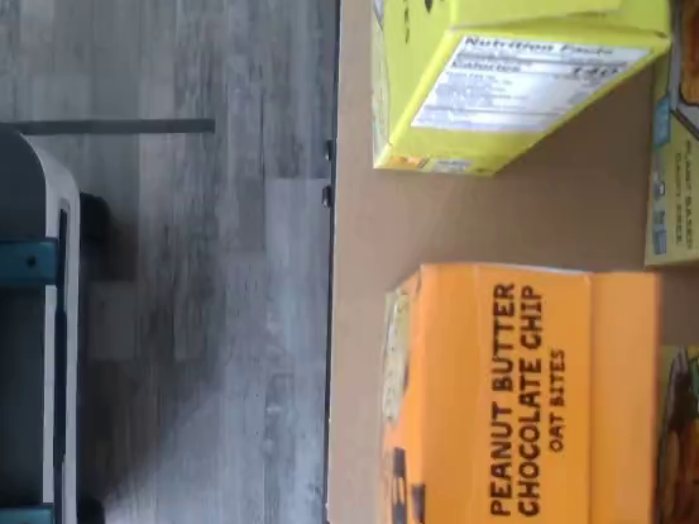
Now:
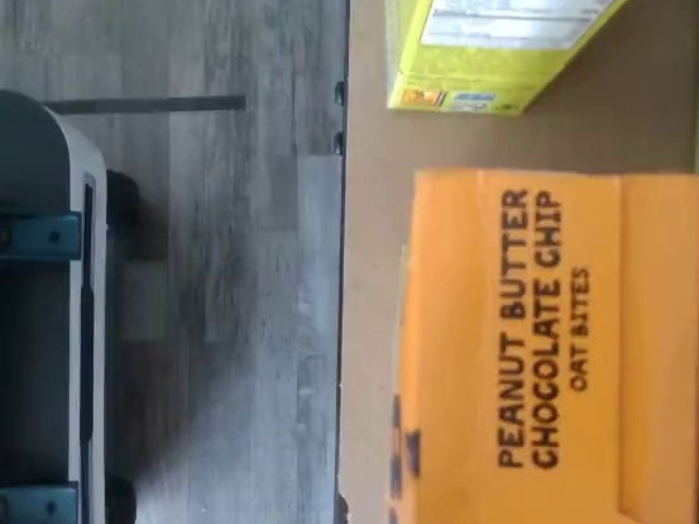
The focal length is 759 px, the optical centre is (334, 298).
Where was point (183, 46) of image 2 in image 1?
[153, 69]
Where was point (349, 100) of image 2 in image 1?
[337, 160]
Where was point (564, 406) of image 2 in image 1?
[544, 464]
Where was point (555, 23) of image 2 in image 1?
[529, 116]
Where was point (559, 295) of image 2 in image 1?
[540, 372]
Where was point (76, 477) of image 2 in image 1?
[50, 499]
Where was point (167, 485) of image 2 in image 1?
[135, 503]
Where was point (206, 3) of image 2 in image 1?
[176, 28]
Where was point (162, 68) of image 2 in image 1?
[132, 91]
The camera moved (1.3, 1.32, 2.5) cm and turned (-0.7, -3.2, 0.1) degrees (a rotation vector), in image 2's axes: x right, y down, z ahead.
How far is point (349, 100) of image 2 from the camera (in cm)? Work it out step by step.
Match in image 1: (337, 160)
Lens distortion: small
Corrected for the turn = (337, 160) rotated by (0.7, 3.2, -0.1) degrees = (379, 150)
Parallax in y = 150 - 100 = 50 px
Pixels from centre = 150 - 298 = -148 px
Depth = (focal length × move down - pixels from centre × move ahead) / parallax = (759 × 1.32 - (-148) × 2.5) / 50 = (1001.88 - (-370)) / 50 = 1371.88 / 50 = 27.4 cm
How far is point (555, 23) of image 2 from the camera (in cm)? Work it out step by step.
Match in image 1: (529, 116)
Lens distortion: small
Corrected for the turn = (529, 116) rotated by (0.7, 3.2, -0.1) degrees = (575, 103)
Parallax in y = 103 - 23 = 80 px
Pixels from centre = 103 - 298 = -195 px
Depth = (focal length × move down - pixels from centre × move ahead) / parallax = (759 × 1.32 - (-195) × 2.5) / 80 = (1001.88 - (-487.5)) / 80 = 1489.38 / 80 = 18.6 cm
